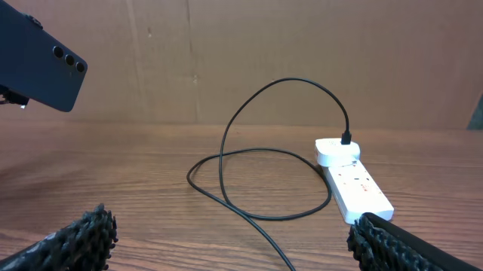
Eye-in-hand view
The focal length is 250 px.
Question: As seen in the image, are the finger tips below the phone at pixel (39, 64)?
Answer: yes

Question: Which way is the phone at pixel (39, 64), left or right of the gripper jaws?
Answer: left

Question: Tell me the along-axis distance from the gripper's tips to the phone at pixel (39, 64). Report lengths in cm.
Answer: 19.7

